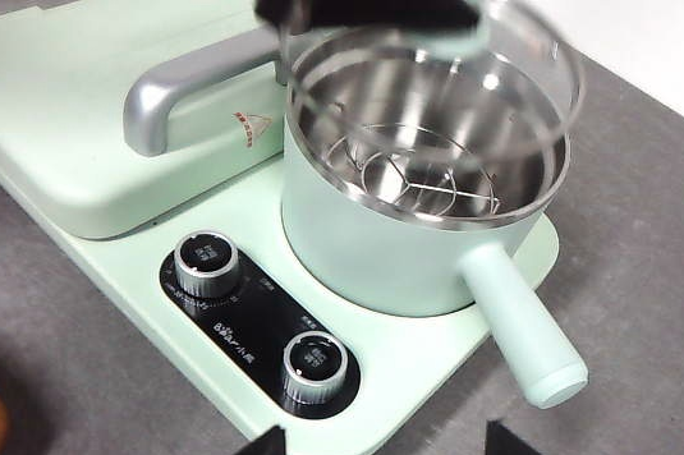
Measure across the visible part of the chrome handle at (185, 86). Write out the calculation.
True span ≈ 9.9 cm
Edges: (124, 135), (259, 28)
Span in the image = √((259 − 124)² + (135 − 28)²) = 172 px
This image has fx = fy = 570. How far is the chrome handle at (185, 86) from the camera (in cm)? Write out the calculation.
Distance from the camera = focal length × true span / span in the image = 570 × 9.9 / 172 = 32.8 cm
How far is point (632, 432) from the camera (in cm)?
39.3
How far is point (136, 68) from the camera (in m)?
0.362
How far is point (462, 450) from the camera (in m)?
0.362
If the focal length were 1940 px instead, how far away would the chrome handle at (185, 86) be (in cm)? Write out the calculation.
Distance from the camera = focal length × true span / span in the image = 1940 × 9.9 / 172 = 111.7 cm
